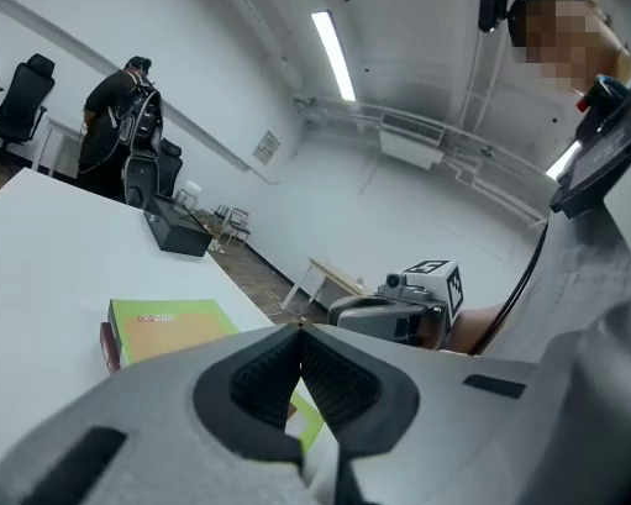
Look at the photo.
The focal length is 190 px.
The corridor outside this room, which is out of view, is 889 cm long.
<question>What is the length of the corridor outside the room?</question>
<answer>889 cm</answer>
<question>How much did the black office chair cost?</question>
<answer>The photo can't tell us what the chair cost.</answer>
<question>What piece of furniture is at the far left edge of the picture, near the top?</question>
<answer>A black office chair</answer>
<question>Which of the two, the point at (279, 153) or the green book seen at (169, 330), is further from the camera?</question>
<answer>the point at (279, 153)</answer>
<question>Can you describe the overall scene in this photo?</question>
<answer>A gripper's dark, textured jaws are in the foreground beside a white table with books and a black box on it. A person wearing a backpack stands with their back to the camera at the upper left, and someone else, face blurred, is close by on the right. The room has white walls, pipes along the ceiling and bright strip lights.</answer>
